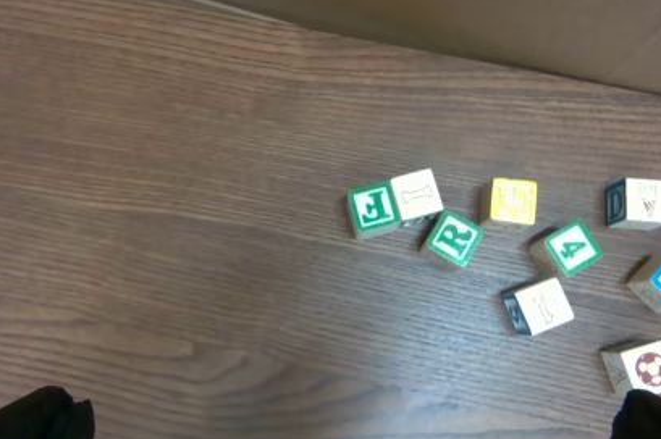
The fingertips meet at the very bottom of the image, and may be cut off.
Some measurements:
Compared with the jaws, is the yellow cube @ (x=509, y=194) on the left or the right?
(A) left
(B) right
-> B
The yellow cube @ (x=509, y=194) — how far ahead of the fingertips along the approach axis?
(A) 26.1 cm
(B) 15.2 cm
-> A
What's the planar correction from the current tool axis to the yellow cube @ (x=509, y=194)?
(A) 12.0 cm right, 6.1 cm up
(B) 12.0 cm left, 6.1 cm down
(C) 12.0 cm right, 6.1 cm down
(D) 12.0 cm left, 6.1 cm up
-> C
